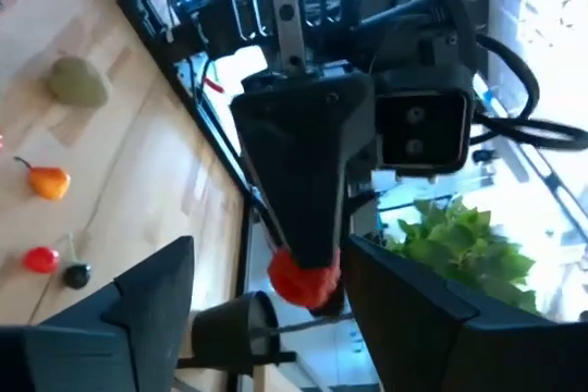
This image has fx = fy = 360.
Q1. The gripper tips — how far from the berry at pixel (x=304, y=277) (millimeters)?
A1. 14 millimeters

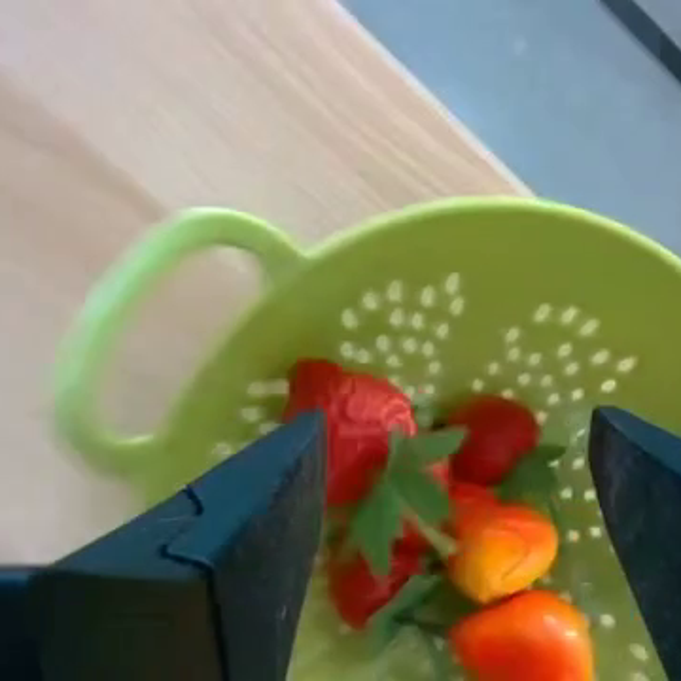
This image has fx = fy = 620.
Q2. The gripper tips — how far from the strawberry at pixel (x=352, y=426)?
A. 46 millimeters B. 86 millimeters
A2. A.

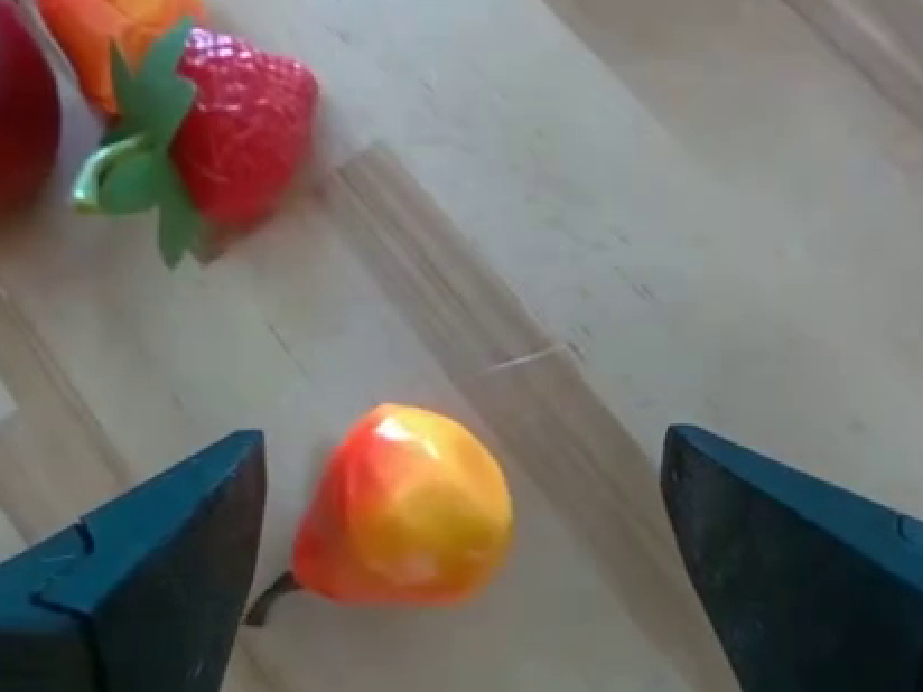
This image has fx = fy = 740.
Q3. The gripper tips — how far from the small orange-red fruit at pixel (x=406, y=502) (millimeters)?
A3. 13 millimeters

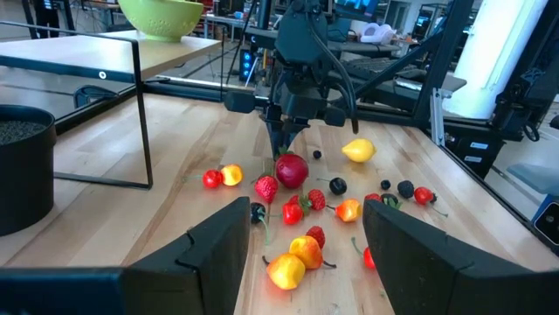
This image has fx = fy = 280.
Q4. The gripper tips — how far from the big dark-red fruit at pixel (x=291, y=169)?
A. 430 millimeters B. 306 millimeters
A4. B.

